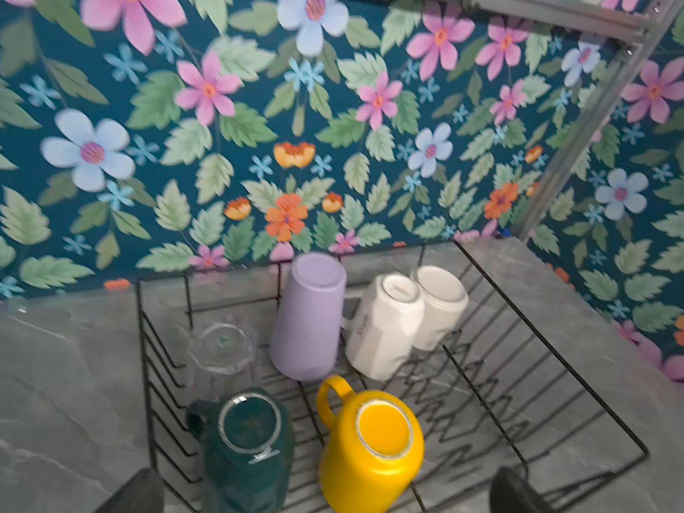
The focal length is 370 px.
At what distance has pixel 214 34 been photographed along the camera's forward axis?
408mm

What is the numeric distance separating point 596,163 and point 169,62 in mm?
771

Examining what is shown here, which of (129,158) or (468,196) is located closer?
(129,158)

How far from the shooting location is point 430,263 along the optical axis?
73.0 centimetres

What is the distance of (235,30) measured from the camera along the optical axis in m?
0.415

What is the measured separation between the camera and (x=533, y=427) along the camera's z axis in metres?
0.508

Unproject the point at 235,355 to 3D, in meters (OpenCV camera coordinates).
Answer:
(-0.101, 0.089, 0.346)

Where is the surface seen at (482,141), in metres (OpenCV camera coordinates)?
(0.253, -0.193, 0.689)

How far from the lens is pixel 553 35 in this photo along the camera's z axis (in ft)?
2.013

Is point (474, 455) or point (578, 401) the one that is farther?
point (578, 401)

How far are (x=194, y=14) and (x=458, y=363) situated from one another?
53.4 cm

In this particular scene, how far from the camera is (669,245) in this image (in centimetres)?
65.6

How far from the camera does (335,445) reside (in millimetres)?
305

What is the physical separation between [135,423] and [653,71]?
3.050 ft

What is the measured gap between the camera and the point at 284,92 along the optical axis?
478mm

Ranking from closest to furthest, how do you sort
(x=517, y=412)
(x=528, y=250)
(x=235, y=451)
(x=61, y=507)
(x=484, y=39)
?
(x=235, y=451), (x=61, y=507), (x=517, y=412), (x=484, y=39), (x=528, y=250)

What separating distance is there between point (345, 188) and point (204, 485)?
440 mm

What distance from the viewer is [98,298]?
492 mm

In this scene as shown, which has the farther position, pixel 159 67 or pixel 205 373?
pixel 159 67

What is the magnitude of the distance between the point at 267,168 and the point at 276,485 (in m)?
0.379

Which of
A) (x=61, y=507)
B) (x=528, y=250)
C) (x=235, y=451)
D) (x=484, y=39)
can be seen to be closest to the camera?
(x=235, y=451)

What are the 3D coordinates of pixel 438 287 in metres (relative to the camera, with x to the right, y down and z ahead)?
(0.129, 0.040, 0.505)

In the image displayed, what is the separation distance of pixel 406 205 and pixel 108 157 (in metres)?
0.472
